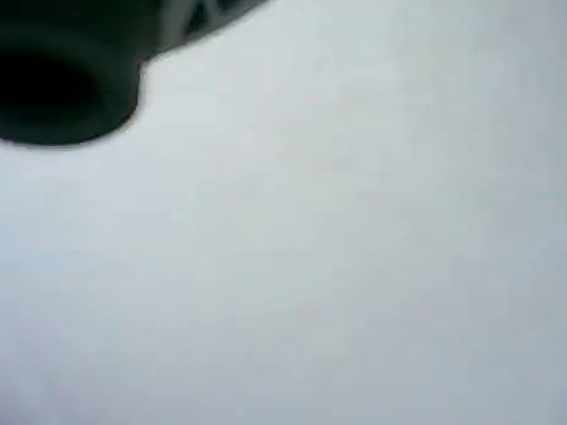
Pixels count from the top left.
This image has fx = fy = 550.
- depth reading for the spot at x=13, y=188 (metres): 0.20
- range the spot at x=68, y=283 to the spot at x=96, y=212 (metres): 0.03
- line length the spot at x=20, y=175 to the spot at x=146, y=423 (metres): 0.11
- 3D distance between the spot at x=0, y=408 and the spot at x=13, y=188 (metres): 0.09
